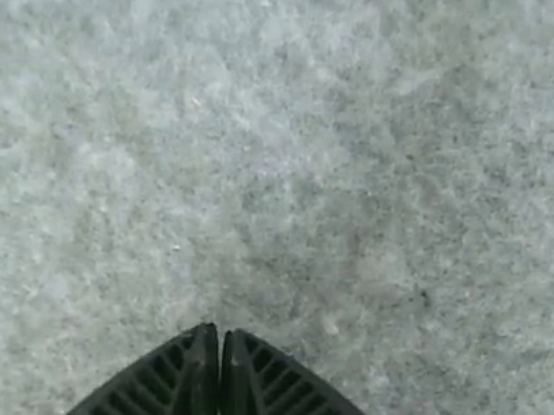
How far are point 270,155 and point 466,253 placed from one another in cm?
5.3

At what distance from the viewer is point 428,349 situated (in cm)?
14.6

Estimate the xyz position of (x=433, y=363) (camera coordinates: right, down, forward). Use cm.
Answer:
(3.8, 3.8, 14.6)

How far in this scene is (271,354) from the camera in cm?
11.8

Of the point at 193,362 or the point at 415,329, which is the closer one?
the point at 193,362

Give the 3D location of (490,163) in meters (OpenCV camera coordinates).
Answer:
(0.051, -0.010, 0.150)

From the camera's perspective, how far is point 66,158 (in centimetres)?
13.4

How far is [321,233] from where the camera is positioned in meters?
0.142

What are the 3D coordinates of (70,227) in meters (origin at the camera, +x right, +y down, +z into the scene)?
(-0.045, 0.004, 0.134)

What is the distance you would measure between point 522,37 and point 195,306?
100 mm

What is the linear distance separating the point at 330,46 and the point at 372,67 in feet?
0.036

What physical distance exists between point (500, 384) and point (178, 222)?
87 mm

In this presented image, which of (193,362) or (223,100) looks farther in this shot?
(223,100)

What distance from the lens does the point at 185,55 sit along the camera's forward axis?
13.8 centimetres

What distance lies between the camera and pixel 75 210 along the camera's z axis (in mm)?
134

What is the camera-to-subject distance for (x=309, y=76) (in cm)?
14.2

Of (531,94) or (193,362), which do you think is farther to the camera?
(531,94)

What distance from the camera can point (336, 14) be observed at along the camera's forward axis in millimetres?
144

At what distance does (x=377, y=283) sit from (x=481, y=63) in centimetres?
5.8

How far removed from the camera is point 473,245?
149mm
